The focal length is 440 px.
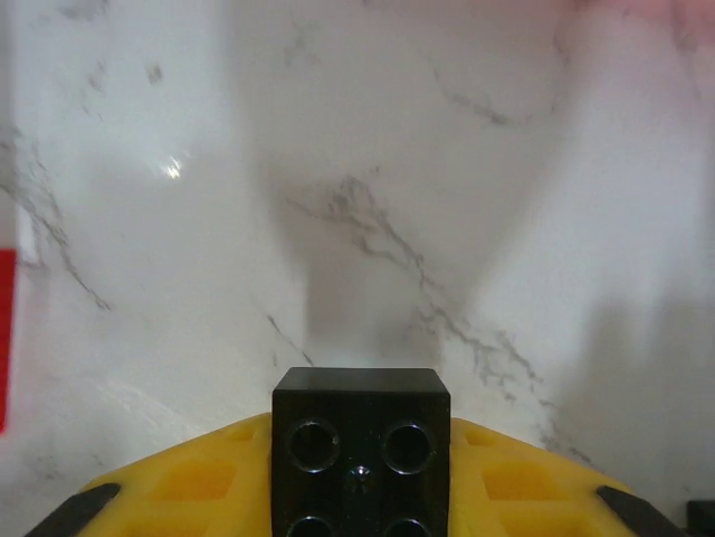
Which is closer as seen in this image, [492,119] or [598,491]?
[598,491]

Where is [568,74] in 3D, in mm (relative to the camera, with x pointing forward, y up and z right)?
(104, 47, 50)

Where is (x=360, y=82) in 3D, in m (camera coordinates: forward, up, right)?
(0.107, 0.046, 0.001)

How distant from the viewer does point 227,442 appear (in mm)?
78

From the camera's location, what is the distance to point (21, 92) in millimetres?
114

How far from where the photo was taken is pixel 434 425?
0.079m

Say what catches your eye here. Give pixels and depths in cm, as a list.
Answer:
- black brick (359, 441): 7.9 cm

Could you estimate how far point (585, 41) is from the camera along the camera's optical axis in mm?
104

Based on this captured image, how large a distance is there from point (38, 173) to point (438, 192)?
0.337 ft

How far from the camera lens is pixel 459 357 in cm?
10.5

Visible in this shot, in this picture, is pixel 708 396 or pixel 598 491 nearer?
pixel 598 491

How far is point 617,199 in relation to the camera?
0.103m

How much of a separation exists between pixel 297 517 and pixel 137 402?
57 mm

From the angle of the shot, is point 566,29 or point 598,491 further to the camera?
point 566,29

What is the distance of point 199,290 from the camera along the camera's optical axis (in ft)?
0.359

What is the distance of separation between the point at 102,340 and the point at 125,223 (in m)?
0.030

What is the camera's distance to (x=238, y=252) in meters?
0.109

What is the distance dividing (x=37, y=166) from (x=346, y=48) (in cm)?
8.5
